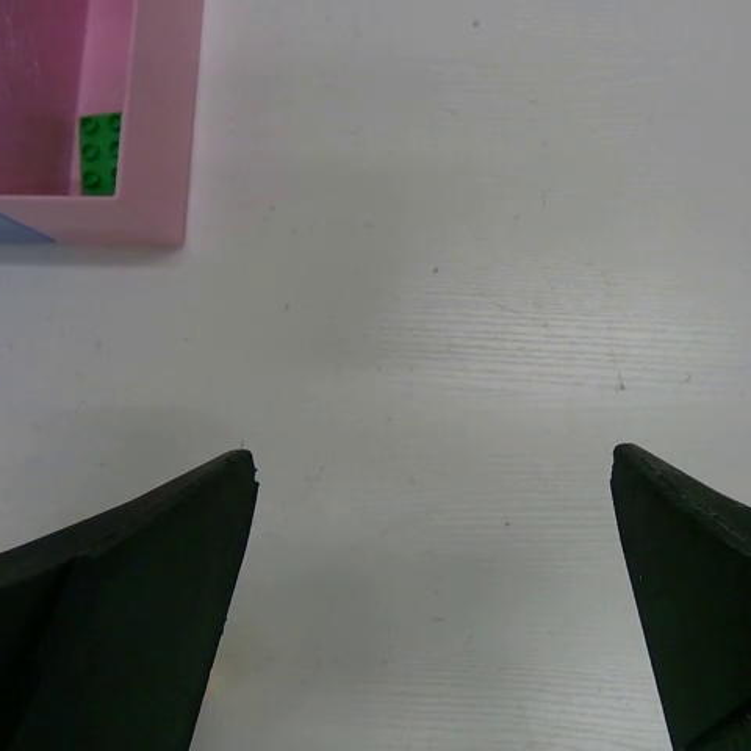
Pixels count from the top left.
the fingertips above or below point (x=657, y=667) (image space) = Above.
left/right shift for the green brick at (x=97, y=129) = Left by 20 cm.
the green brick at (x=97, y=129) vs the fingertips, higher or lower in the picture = Higher.
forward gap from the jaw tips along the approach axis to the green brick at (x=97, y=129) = 25 cm.
